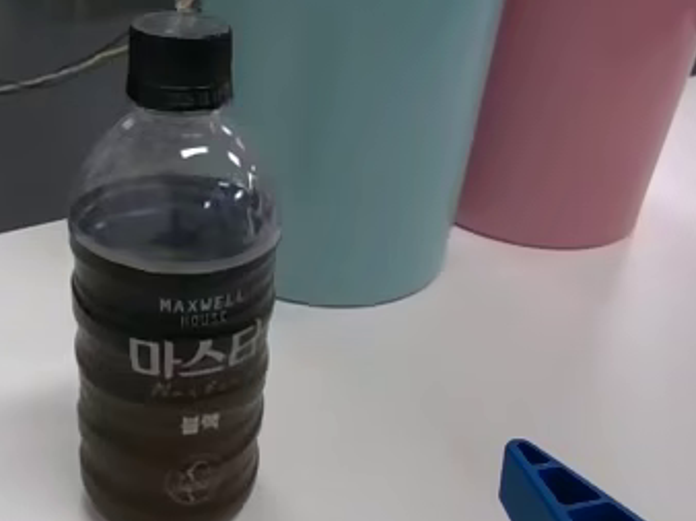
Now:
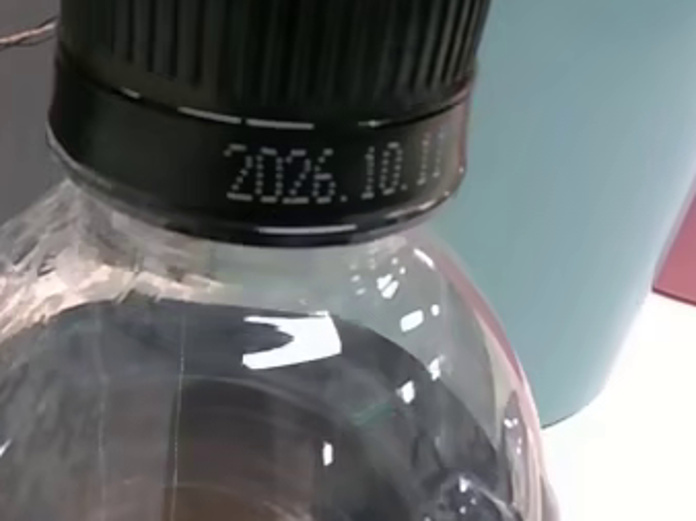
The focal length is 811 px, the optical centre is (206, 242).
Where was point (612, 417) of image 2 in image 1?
[437, 296]
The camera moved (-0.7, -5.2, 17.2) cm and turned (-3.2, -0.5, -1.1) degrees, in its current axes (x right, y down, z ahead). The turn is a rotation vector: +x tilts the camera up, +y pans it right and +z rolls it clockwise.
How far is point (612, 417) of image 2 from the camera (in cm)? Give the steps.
In image 1: (437, 296)
Lens distortion: small
Without the rotation = (437, 296) rotated by (3.2, 0.5, 1.1) degrees = (443, 255)
Disparity in x = 443 - 612 = -169 px
Pixels from centre = 443 - 206 = 237 px
Depth = (focal length * move right - pixels from centre * move ahead) / disparity = (811 * (-0.7) - 237 * 17.2) / (-169) = (-567.7 - 4076.4) / (-169) = -4644.1 / (-169) = 27.5 cm
